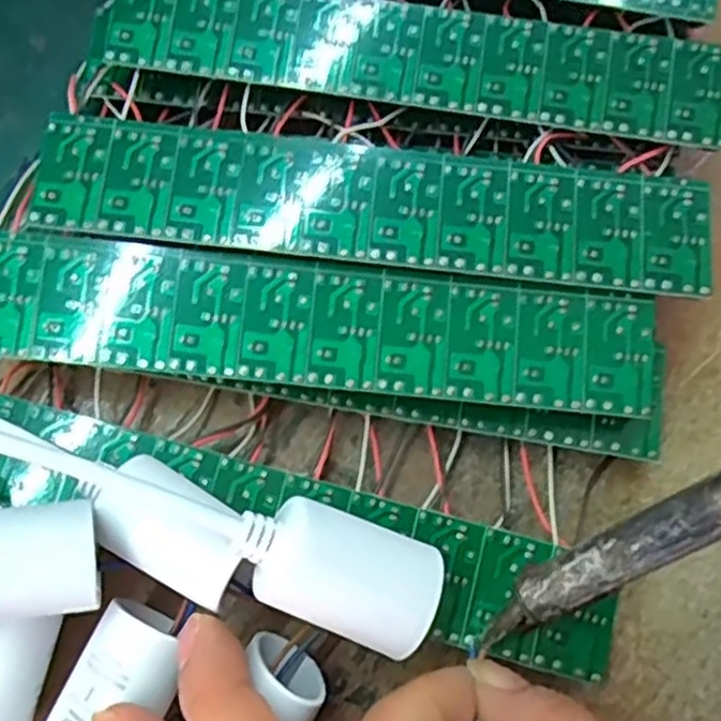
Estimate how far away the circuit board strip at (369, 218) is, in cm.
23.3
